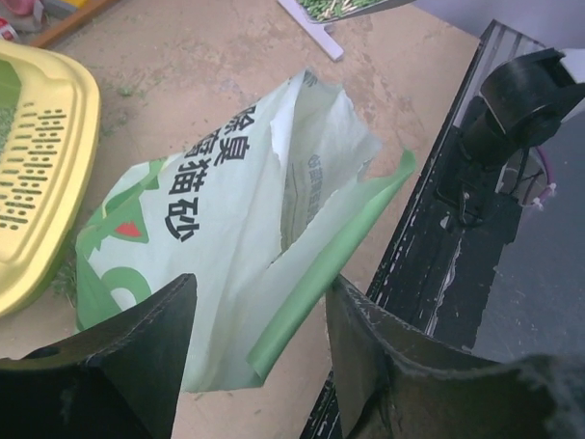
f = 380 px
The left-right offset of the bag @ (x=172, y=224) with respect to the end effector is 0.060 meters to the left.
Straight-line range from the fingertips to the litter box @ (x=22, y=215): 0.247 meters.
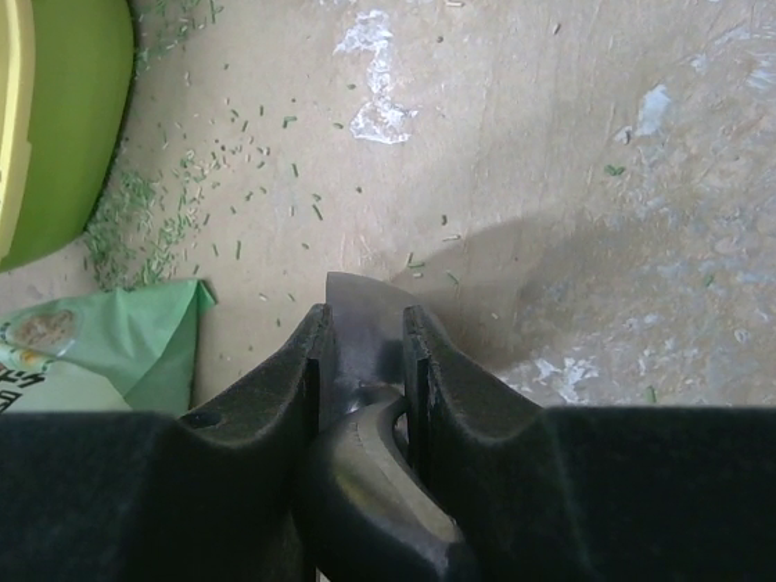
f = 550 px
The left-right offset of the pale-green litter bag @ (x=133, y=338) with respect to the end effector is 0.152 meters to the left.
